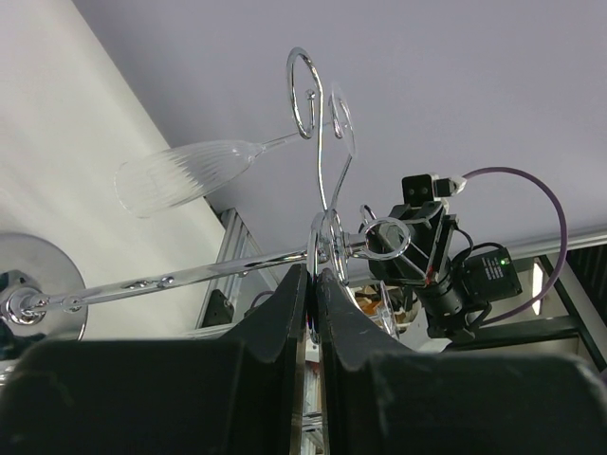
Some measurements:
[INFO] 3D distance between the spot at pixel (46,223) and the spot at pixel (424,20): 57 centimetres
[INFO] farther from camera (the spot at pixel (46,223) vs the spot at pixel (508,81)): the spot at pixel (508,81)
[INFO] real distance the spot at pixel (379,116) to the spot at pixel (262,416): 66 centimetres
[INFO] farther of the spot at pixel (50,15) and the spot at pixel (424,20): the spot at pixel (424,20)
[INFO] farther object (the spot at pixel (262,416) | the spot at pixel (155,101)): the spot at pixel (155,101)
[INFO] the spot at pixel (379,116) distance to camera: 65 centimetres
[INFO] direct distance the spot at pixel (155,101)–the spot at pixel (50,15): 20 centimetres
